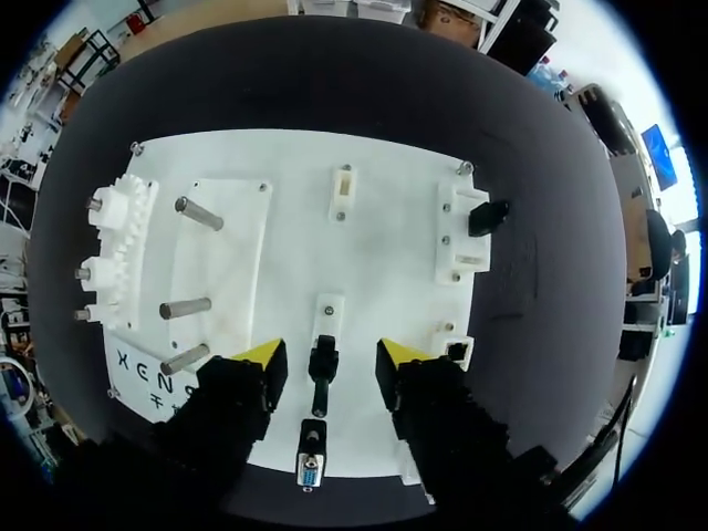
the small white socket block at pixel (344, 191) observed depth:
12.8 cm
can see the slim black USB connector:
yes
estimated 3D distance, the surface at (475, 135) to the surface at (329, 178):
13.9 cm
estimated depth of the surface at (222, 126):
14.9 cm
